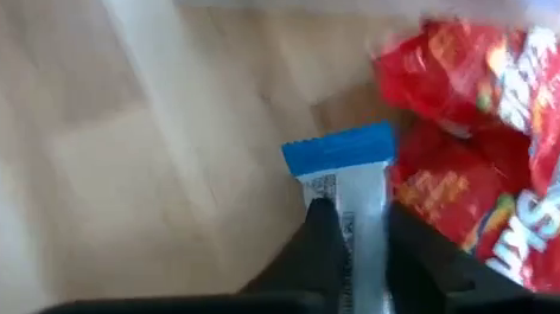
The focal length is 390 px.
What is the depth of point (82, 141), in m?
0.11
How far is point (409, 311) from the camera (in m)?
0.08
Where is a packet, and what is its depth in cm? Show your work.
Position in the image: (481, 76)
Opposite edges: (455, 133), (518, 31)
Apparent size = √((518 - 455)² + (133 - 31)²) = 120 px
Physical size ≈ 3.4 cm
Distance = focal length × physical size / apparent size = 390 × 3.4 / 120 = 11.1 cm
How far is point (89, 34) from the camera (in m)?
0.11
